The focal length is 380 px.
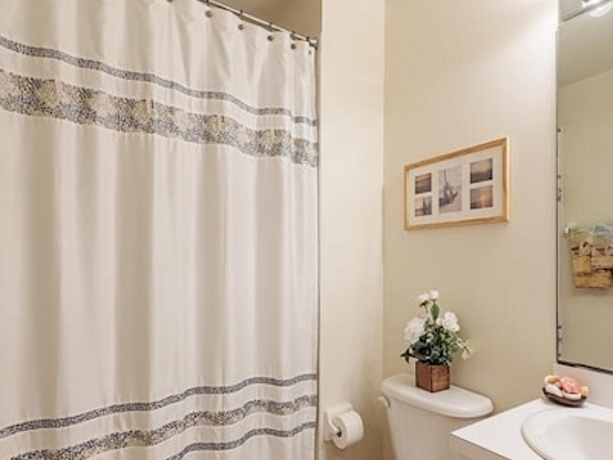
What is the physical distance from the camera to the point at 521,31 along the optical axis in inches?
50.8

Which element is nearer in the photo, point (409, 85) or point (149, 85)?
point (149, 85)

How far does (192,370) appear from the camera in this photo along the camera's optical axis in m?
1.30

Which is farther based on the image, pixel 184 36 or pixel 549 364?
pixel 184 36

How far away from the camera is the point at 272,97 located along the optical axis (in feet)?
5.15

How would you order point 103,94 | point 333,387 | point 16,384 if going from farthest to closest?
1. point 333,387
2. point 103,94
3. point 16,384

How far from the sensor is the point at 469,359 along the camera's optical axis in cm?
134

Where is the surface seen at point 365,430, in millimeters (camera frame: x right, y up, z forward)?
(276, -920, 1637)

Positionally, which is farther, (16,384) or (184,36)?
(184,36)

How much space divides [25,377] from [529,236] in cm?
157

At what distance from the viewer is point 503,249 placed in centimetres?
127

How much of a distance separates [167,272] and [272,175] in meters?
0.53

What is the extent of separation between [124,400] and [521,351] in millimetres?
1292

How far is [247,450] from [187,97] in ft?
4.22

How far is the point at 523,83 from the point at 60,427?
5.81ft

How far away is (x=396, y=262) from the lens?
1700 millimetres

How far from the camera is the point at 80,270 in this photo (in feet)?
3.83

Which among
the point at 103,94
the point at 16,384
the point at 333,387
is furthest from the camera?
the point at 333,387

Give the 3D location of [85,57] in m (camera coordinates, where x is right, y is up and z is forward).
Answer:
(-0.65, 0.51, 1.25)

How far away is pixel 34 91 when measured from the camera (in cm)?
116

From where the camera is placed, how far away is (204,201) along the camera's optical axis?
1395 millimetres

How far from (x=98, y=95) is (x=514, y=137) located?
1.33 m

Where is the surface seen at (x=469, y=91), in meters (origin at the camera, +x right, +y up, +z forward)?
(0.62, 0.51, 1.43)
